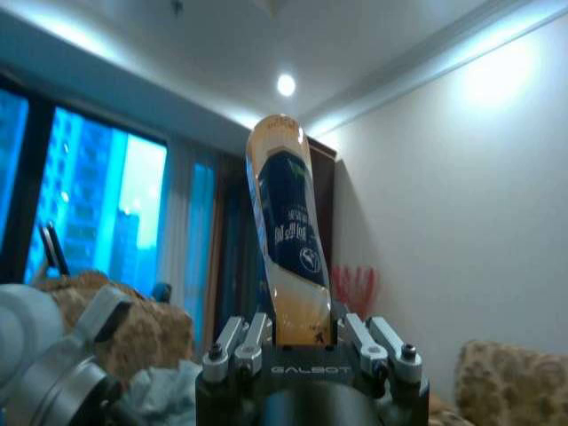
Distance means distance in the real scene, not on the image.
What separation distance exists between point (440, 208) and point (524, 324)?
26.13 inches

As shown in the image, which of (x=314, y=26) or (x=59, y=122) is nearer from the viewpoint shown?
(x=314, y=26)

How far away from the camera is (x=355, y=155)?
2576 mm

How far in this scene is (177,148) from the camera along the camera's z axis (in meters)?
3.65

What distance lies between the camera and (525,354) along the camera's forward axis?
128.5cm

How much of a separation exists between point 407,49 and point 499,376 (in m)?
1.78

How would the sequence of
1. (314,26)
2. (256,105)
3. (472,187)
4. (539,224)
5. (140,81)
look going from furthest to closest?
(256,105), (140,81), (314,26), (472,187), (539,224)

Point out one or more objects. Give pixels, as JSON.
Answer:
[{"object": "tan little bottle", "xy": [288, 261]}]

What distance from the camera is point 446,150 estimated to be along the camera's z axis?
1941 mm

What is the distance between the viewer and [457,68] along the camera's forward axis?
77.14 inches

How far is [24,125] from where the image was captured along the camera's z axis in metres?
2.73

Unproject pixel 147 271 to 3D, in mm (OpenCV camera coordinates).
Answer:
(-1599, 470, 3323)

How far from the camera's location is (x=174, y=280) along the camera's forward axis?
137.27 inches

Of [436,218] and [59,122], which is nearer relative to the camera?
[436,218]

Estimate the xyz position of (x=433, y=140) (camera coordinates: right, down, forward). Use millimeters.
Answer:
(1032, -400, 2023)

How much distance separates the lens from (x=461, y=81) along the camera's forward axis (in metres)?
1.93

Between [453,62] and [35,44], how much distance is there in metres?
3.12

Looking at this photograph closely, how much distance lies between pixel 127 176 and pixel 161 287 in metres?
1.18
